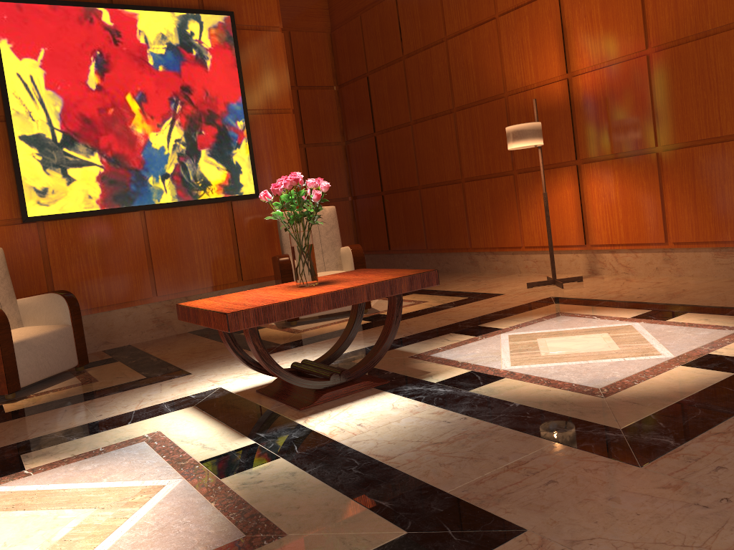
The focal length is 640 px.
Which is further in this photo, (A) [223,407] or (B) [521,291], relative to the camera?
(B) [521,291]

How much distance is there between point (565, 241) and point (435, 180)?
1.99 meters

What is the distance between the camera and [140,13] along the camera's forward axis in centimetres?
544

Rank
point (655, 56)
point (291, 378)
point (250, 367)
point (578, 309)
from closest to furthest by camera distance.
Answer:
1. point (291, 378)
2. point (250, 367)
3. point (578, 309)
4. point (655, 56)

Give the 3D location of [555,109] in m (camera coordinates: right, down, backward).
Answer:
(1.79, -1.33, -6.03)

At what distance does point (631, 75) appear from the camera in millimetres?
5336

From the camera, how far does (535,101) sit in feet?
18.2

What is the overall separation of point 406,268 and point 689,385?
5.91m

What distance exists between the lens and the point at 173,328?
565 cm

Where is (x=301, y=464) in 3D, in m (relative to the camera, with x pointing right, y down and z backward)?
(-0.24, 0.79, -2.32)

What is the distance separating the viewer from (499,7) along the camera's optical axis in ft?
21.1

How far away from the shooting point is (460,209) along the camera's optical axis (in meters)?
7.34

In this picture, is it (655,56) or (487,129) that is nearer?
(655,56)

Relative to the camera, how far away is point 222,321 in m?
2.73

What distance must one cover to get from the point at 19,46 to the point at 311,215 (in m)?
3.24

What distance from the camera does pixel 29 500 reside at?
2320 millimetres

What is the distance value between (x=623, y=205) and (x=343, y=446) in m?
4.07

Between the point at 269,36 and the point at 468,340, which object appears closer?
the point at 468,340

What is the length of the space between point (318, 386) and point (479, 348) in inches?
43.5

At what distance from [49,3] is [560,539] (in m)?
5.31

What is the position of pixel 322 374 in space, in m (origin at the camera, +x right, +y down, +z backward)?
(-0.22, 0.62, -3.18)

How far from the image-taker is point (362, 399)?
9.88 ft

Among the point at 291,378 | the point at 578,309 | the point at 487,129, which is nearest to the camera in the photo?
the point at 291,378
